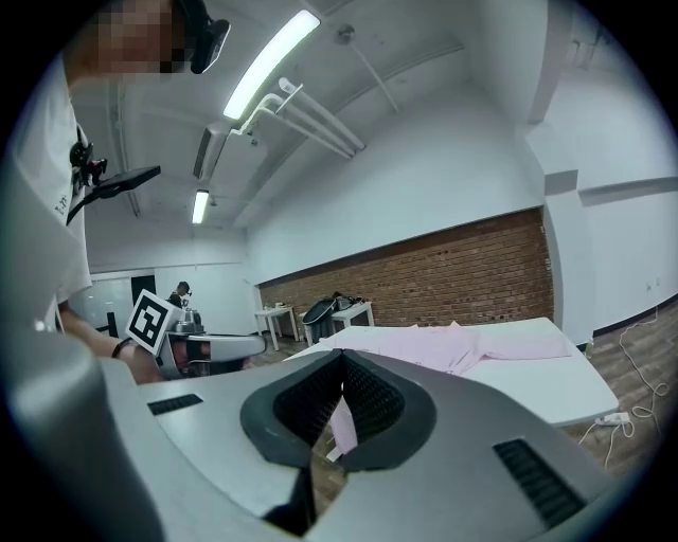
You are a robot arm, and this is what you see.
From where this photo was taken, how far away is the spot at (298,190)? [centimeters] 262.4 centimeters.
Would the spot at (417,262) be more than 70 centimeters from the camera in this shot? Yes.
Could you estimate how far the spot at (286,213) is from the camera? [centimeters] 288.3 centimeters.
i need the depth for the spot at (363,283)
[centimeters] 214.8 centimeters.
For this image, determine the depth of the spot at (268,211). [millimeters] 3322 millimeters.
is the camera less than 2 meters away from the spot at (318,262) No.
